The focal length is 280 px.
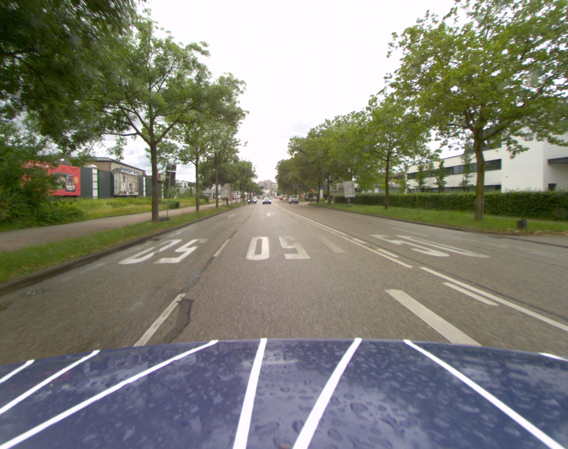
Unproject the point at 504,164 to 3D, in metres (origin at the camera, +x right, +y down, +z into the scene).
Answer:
(25.46, -7.09, 33.76)

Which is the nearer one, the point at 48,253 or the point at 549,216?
the point at 48,253

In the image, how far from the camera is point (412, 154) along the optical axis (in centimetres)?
2311

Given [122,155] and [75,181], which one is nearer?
[122,155]

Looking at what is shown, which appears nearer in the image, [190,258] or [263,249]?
[190,258]

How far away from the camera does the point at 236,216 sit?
78.0 ft

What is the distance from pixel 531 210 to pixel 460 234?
8.04 m

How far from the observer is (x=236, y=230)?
13.8 m

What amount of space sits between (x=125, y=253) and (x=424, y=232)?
1301 cm

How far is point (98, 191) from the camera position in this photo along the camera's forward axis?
34.5 m

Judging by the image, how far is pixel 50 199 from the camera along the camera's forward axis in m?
15.2

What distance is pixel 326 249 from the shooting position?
8.79 m

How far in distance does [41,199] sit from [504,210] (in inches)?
1123

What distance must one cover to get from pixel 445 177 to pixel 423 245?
140 feet

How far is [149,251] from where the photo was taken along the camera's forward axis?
8969 mm

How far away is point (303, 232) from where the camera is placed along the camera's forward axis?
41.2 feet

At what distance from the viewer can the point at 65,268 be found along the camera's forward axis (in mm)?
6450

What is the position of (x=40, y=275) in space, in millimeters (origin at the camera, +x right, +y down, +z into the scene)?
(-5240, 1103, 5775)

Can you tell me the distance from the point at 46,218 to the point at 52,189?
227 centimetres

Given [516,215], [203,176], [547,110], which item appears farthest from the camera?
[203,176]

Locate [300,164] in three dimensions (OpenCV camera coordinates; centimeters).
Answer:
(248, -953, 4360)

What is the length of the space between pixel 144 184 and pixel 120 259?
46.8 metres

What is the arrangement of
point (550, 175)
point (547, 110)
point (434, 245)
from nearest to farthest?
point (434, 245), point (547, 110), point (550, 175)
